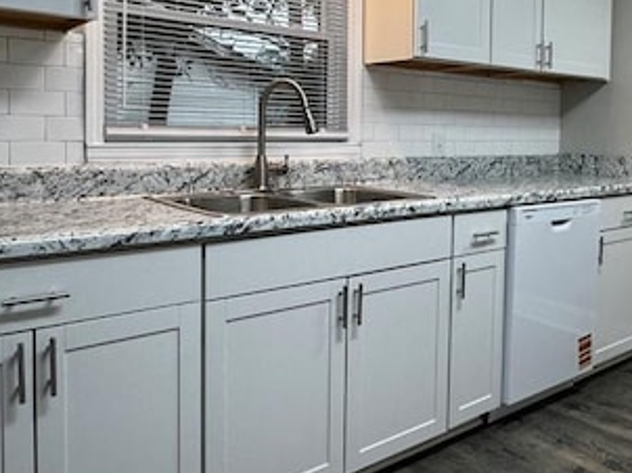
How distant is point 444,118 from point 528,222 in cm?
87

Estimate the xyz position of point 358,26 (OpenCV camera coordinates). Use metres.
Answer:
(0.19, -0.92, 2.63)

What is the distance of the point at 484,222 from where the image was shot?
225 centimetres

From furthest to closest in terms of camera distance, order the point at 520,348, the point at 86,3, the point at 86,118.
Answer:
the point at 520,348, the point at 86,118, the point at 86,3

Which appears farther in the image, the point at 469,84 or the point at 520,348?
the point at 469,84

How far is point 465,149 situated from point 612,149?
2.95 ft

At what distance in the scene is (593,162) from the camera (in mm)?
3385

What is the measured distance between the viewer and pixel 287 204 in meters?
2.29

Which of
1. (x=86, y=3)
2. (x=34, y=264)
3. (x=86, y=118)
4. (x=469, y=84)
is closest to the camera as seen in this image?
(x=34, y=264)

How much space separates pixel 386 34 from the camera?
99.8 inches

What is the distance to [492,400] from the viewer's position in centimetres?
243

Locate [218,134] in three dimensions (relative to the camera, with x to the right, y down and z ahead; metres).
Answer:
(-0.35, -0.38, 2.34)

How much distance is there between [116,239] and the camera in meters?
1.48

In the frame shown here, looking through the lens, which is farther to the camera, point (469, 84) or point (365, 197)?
point (469, 84)

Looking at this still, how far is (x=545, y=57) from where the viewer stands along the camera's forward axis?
9.48 ft

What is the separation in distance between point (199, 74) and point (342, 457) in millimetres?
1387

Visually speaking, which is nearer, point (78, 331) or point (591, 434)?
point (78, 331)

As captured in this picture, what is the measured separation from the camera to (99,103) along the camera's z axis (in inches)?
81.2

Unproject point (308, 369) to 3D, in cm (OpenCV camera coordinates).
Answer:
(-1, 37, 188)

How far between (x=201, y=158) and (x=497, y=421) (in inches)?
61.6

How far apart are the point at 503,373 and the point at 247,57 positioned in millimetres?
1569

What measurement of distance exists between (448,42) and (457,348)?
124cm

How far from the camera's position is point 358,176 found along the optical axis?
271 centimetres
